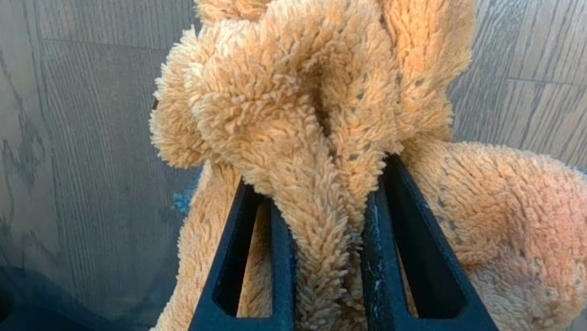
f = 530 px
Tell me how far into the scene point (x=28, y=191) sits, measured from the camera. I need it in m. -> 0.483 m
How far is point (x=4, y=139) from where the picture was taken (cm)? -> 46.1 cm
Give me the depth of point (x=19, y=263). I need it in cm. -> 51.7 cm
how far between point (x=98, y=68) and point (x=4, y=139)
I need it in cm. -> 11.6 cm
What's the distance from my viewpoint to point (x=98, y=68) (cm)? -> 43.3 cm
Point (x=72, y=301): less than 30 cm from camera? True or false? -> false
